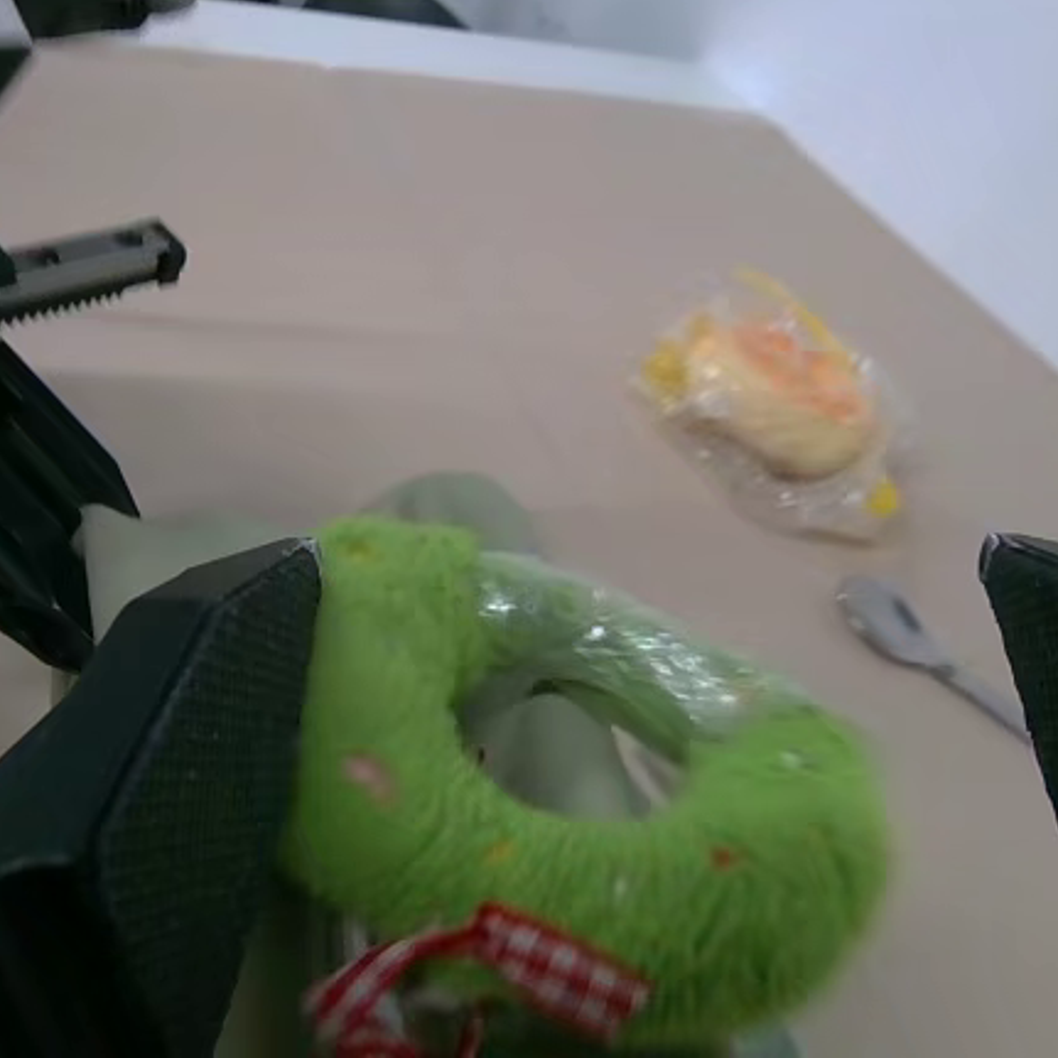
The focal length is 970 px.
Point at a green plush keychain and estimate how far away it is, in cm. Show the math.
Position in the image: (727, 899)
Edges: (308, 695), (861, 932)
Apparent size = √((861 − 308)² + (932 − 695)²) = 602 px
True size ≈ 5.7 cm
Distance = focal length × true size ÷ apparent size = 970 × 5.7 ÷ 602 = 9.2 cm
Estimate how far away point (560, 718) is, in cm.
11.4
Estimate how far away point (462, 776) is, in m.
0.091
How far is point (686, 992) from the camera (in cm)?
8.2
